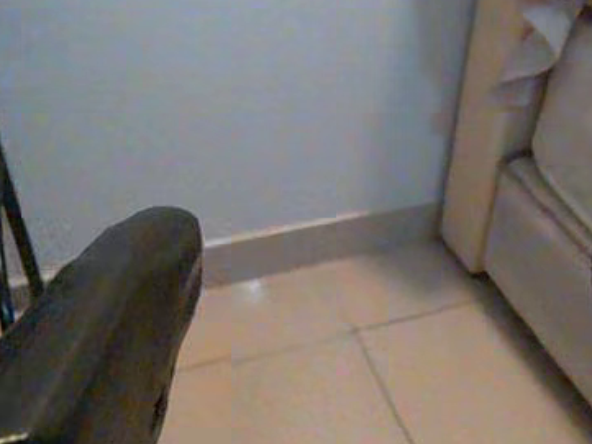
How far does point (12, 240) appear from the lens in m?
0.946

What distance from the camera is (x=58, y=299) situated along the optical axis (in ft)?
0.242

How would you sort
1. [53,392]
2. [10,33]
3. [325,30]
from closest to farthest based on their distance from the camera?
[53,392], [10,33], [325,30]

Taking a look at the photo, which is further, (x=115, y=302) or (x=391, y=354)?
(x=391, y=354)

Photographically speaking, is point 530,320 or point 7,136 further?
point 530,320

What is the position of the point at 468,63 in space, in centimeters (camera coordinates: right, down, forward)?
(26.6, -24.5, 101.2)

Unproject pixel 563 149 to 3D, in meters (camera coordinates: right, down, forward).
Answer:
(0.358, -0.096, 0.873)

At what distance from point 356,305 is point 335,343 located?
8.1 cm

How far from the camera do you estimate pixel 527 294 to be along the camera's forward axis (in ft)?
3.307

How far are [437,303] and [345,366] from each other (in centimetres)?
18.9

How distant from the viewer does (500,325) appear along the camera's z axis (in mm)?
1028

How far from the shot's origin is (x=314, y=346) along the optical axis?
100.5 centimetres

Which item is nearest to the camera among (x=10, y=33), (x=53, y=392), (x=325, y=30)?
(x=53, y=392)

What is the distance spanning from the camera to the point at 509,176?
99.7 cm

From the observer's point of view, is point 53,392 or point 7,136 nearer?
point 53,392

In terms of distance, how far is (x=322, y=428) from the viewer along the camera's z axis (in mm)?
911

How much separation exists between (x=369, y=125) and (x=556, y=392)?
0.480m

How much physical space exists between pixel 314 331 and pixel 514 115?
0.434 m

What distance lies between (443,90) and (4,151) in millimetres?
642

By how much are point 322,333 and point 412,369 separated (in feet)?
0.473

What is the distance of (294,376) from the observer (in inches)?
38.16

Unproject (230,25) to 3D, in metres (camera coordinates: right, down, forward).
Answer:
(-0.086, -0.260, 0.885)

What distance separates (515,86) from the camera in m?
0.899
